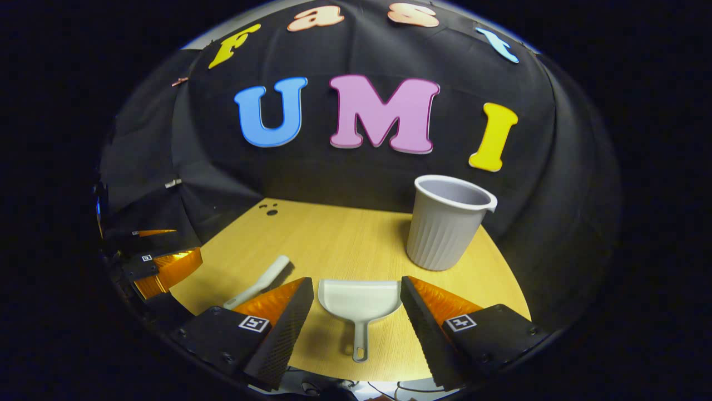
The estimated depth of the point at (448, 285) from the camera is 40 cm.
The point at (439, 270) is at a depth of 45 cm.
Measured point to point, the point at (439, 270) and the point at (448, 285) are 6 cm apart.
